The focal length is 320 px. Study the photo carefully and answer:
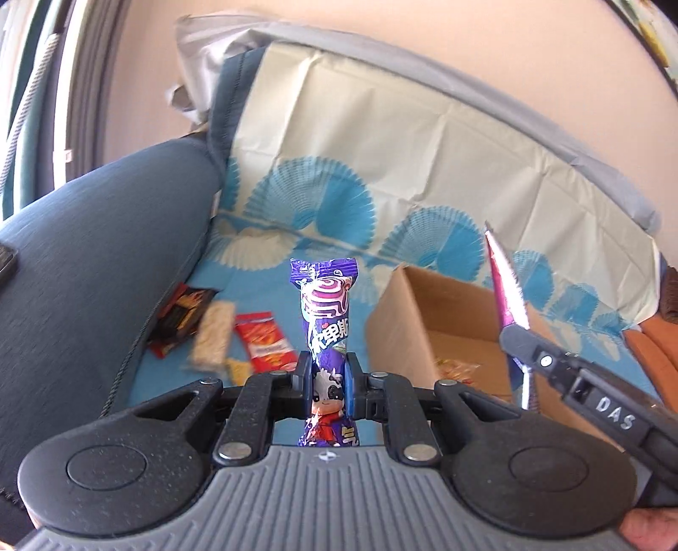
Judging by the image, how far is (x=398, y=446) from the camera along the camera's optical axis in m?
0.062

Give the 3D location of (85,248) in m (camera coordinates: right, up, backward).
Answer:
(-0.220, 0.032, -0.221)

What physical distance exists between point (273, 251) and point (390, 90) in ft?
1.360

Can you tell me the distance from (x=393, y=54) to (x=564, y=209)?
2.009 feet

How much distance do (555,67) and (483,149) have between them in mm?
494

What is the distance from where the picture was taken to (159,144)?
0.508m

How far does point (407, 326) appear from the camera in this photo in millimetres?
361

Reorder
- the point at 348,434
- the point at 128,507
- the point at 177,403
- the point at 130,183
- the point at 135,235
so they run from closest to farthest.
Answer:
the point at 128,507, the point at 177,403, the point at 348,434, the point at 135,235, the point at 130,183

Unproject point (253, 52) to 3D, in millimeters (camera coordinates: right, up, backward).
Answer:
(-155, 469, -499)

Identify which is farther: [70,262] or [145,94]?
[145,94]

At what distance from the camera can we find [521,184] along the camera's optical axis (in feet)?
2.140

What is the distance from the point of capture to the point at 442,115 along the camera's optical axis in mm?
584

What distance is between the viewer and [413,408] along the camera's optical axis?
80 mm

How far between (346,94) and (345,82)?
0.029 meters

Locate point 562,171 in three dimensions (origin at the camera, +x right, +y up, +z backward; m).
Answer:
(0.641, 0.309, -0.651)

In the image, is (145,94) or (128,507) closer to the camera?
(128,507)

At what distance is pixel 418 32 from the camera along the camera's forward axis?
1.948 feet

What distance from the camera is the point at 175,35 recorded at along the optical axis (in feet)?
1.584

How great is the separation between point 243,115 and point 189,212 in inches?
10.38

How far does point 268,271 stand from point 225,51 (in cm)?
47.5

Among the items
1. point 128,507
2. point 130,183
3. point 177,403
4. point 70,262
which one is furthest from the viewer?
point 130,183

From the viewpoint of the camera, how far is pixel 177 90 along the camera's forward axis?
1.745 ft

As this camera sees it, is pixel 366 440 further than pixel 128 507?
Yes
